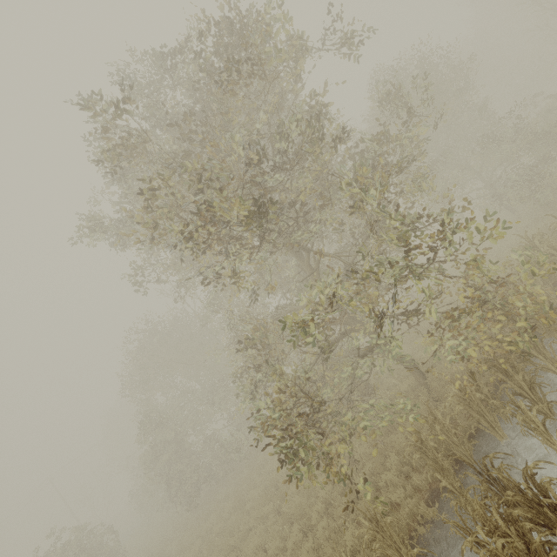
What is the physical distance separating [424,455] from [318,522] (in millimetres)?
4631

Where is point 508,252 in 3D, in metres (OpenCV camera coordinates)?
(11.06, -1.23, 13.38)

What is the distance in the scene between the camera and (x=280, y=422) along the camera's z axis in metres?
6.25

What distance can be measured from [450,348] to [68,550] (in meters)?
25.6

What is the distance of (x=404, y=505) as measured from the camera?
6.64 m

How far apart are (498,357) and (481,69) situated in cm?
3134

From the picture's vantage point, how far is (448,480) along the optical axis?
18.8ft

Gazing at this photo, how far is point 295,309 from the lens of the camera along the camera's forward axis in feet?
34.3

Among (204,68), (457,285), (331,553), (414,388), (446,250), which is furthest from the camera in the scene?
(457,285)

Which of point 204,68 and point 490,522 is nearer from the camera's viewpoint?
point 490,522

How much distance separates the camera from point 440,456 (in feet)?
19.2

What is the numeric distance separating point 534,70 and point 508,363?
1277 inches

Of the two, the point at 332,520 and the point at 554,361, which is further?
the point at 332,520

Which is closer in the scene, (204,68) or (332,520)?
(204,68)

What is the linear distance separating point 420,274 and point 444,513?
539 cm

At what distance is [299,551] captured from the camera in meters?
7.99

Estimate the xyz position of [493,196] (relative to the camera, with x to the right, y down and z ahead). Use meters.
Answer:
(11.52, -4.42, 14.95)

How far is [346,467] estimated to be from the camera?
219 inches

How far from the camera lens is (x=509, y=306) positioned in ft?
20.1

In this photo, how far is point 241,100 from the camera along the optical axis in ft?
19.2

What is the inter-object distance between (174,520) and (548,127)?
3336cm

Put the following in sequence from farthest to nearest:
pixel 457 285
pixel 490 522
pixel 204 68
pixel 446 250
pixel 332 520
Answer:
pixel 457 285
pixel 332 520
pixel 204 68
pixel 446 250
pixel 490 522

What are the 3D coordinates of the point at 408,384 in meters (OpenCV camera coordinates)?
(4.94, 4.02, 10.58)
